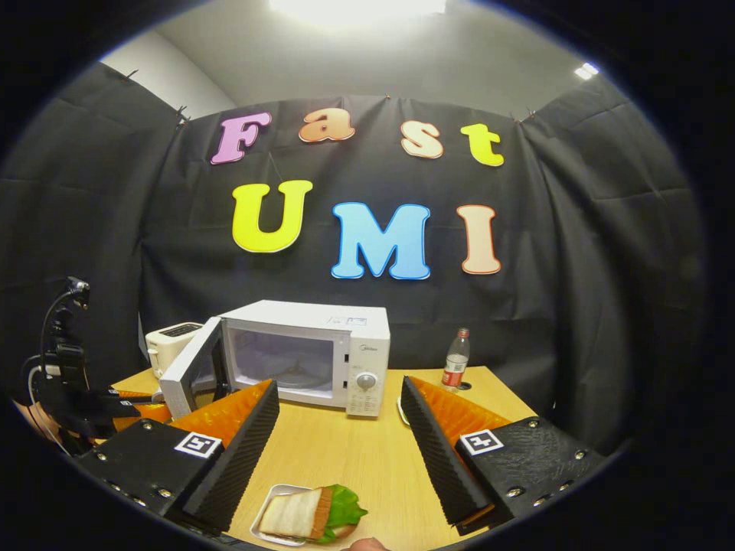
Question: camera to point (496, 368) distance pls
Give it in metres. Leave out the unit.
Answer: 0.810

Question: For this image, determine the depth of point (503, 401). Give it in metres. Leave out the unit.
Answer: 0.527

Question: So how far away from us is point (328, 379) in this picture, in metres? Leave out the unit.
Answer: 0.598

